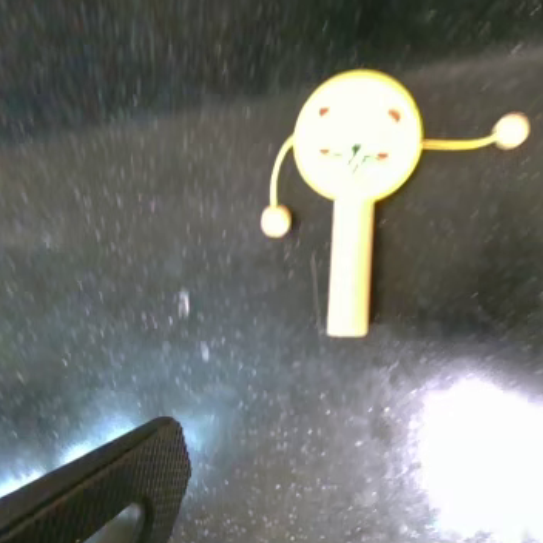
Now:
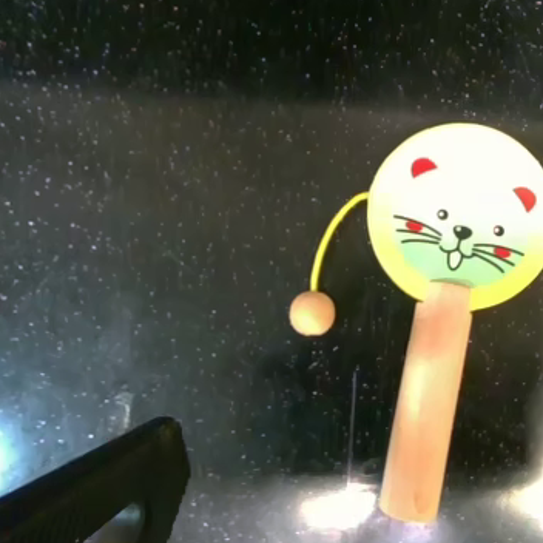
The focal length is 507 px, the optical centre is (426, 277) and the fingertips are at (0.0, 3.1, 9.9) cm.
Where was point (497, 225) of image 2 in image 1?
[377, 138]
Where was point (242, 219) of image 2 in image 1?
[231, 171]
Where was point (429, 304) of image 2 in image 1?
[340, 201]
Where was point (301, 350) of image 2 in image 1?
[277, 248]
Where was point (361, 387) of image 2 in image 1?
[318, 264]
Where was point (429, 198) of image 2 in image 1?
[330, 131]
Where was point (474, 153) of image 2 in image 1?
[355, 92]
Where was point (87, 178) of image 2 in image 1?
[142, 168]
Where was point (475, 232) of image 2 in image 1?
[363, 146]
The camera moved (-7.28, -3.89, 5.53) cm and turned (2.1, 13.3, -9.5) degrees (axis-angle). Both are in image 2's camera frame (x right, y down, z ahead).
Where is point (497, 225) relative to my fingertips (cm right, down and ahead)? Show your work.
In image 1: (377, 138)
Lens distortion: small
With the camera's turn undone = (377, 138) rotated by (-2.1, -13.3, 9.5) degrees = (278, 136)
Shift in x = 278 − 497 = -219 px
Pixels from centre = 278 − 426 = -148 px
Depth = (focal length × move right − pixels from centre × move ahead) ÷ shift = (507 × (-7.28) − (-148) × 5.53) ÷ (-219) = (-3690.96 − (-818.44)) ÷ (-219) = -2872.52 ÷ (-219) = 13.1 cm
Right of the camera = (x − centre x) × depth ÷ focal length = (497 − 426) × 13.1 ÷ 507 = 1.8 cm
Down from the camera = (y − centre y) × depth ÷ focal length = (225 − 277) × 13.1 ÷ 507 = -1.3 cm
Offset = (right, down, depth) − fingertips = (1.8, -1.3, 13.1) − (0.0, 3.1, 9.9) = (1.8, -4.4, 3.2) cm
If I closed now, would that point be between the fingertips? no
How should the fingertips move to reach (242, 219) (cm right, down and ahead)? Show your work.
In image 1: (231, 171)
Lens distortion: small
With the camera's turn undone = (231, 171) rotated by (-2.1, -13.3, 9.5) degrees = (105, 134)
Shift in x = 105 − 242 = -137 px
Pixels from centre = 105 − 426 = -321 px
Depth = (focal length × move right − pixels from centre × move ahead) ÷ shift = (507 × (-7.28) − (-321) × 5.53) ÷ (-137) = (-3690.96 − (-1775.13)) ÷ (-137) = -1915.83 ÷ (-137) = 14.0 cm
Right of the camera = (x − centre x) × depth ÷ focal length = (242 − 426) × 14.0 ÷ 507 = -5.1 cm
Down from the camera = (y − centre y) × depth ÷ focal length = (219 − 277) × 14.0 ÷ 507 = -1.6 cm
Offset = (right, down, depth) − fingertips = (-5.1, -1.6, 14.0) − (0.0, 3.1, 9.9) = (-5.1, -4.7, 4.1) cm
If I closed now, would that point be between the fingertips? no
